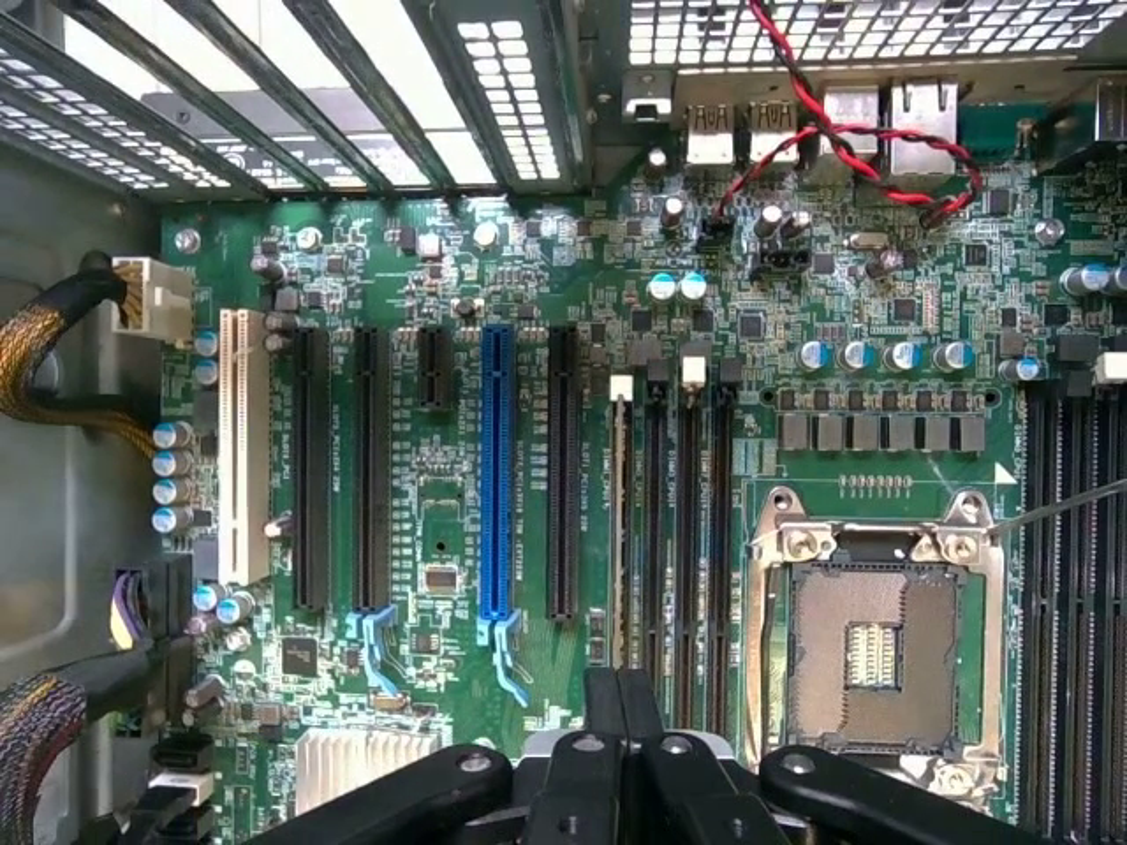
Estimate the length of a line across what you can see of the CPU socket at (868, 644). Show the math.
True size ≈ 7.7 cm
Opposite edges: (745, 644), (1002, 644)
Apparent size = 1002 - 745 = 257 px
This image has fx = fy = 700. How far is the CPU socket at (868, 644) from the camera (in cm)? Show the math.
Depth = focal length · true size / apparent size = 700 · 7.7 / 257 = 21.0 cm
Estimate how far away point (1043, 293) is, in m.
0.21
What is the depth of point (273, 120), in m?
0.17
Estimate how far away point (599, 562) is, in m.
0.22
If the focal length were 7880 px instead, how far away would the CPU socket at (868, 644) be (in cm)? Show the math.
Depth = focal length · true size / apparent size = 7880 · 7.7 / 257 = 236.1 cm
